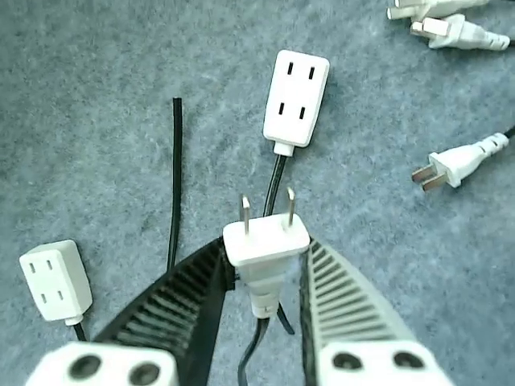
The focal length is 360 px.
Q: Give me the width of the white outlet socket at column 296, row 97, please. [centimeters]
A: I'd estimate 2.9 cm.
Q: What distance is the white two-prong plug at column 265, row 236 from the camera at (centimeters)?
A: I'd estimate 11.1 cm.
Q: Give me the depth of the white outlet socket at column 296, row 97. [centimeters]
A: Approximately 20.3 cm.
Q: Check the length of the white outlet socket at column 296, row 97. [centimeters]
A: 5.0 cm.
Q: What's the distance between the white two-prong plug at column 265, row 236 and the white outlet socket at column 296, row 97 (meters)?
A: roughly 0.115 m
